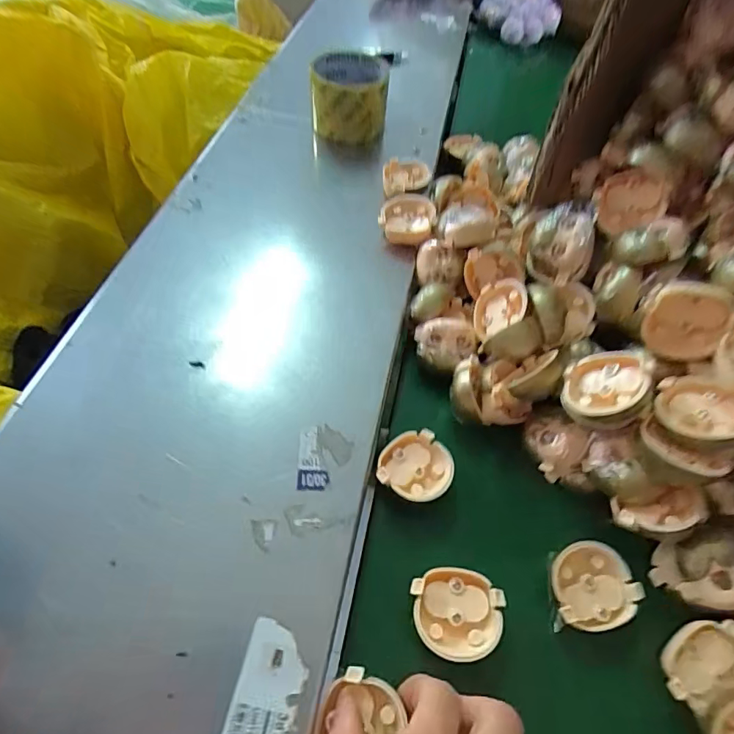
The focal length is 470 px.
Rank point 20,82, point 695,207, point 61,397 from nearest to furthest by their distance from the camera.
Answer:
1. point 695,207
2. point 61,397
3. point 20,82

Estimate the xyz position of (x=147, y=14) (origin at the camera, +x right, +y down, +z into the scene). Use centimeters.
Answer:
(-37.9, -61.0, 80.7)

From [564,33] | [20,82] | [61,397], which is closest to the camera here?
[61,397]

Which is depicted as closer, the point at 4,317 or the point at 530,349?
the point at 530,349

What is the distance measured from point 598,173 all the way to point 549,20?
0.538m

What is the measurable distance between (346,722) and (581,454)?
0.209 metres

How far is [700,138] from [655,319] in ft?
0.442

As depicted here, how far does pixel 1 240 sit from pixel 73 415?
31.6cm

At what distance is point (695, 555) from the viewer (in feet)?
0.895

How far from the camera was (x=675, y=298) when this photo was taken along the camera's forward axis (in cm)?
29.3

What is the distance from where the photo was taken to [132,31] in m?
0.831

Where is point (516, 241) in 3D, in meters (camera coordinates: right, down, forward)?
(0.128, -0.107, 0.400)

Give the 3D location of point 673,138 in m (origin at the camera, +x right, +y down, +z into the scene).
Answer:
(0.213, -0.159, 0.325)

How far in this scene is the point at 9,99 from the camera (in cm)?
66.6

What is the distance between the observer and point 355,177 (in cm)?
47.2

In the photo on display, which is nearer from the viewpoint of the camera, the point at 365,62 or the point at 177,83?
the point at 365,62

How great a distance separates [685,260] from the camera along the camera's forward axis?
12.45 inches

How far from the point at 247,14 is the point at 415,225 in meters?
0.962

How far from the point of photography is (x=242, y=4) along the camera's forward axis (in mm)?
1042

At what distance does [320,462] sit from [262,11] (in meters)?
1.082

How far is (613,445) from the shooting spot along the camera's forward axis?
0.300m

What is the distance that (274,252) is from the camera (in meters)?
0.544

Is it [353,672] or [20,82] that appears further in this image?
[20,82]
